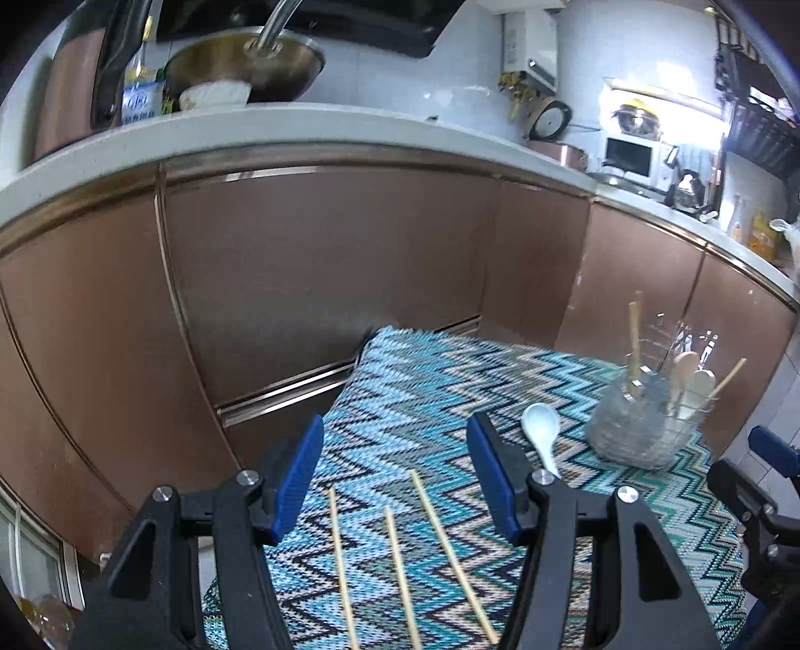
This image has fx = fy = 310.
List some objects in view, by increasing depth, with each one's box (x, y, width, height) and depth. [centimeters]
wooden chopstick: [628, 300, 14, 96]; 24.3 cm
white spoon: [522, 402, 38, 76]; 33.0 cm
copper-colored pot: [526, 140, 62, 32]; 107.4 cm

